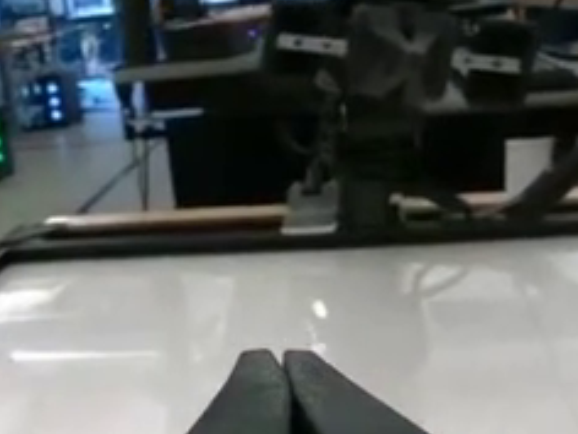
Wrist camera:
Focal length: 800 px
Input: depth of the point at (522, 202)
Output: 78.1 cm
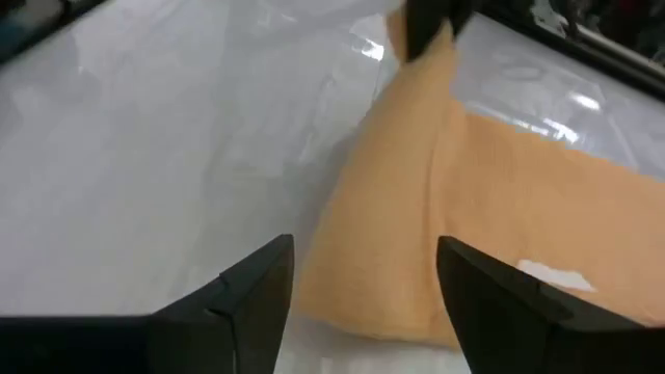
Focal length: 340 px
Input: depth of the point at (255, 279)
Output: 7.1 cm
